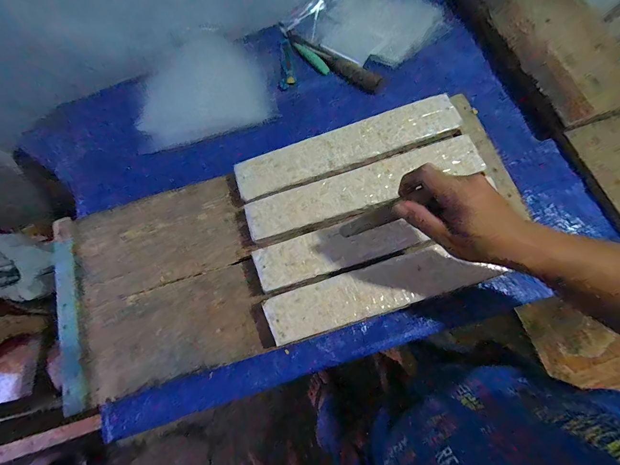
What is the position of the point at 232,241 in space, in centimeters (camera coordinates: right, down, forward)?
(-12.9, 1.5, 51.1)

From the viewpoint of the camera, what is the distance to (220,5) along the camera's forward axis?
0.640 meters

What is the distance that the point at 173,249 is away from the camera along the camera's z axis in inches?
20.18

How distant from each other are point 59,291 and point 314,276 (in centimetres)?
41.8

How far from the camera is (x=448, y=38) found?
0.662 meters

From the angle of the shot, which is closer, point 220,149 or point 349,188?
point 349,188

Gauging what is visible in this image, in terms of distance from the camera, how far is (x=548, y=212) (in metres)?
0.518

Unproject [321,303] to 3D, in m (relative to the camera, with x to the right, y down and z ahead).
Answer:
(0.016, 0.098, 0.429)

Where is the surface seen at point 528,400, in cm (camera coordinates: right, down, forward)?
(21.1, 16.2, 29.8)

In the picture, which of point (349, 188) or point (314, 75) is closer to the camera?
point (349, 188)

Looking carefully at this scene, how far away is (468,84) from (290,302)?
54.2cm

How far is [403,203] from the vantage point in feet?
1.033

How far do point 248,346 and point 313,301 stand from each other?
121 millimetres

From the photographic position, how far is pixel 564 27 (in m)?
0.549

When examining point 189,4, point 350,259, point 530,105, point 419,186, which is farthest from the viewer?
point 189,4

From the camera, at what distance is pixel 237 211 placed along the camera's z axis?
519 millimetres

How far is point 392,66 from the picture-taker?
2.079ft

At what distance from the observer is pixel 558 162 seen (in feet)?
1.762

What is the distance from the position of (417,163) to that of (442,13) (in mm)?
429

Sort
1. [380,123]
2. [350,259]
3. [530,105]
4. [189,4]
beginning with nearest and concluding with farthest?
1. [350,259]
2. [380,123]
3. [530,105]
4. [189,4]

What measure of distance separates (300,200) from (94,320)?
1.238ft

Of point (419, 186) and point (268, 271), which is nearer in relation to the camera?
point (419, 186)

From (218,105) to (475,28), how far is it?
57.0cm
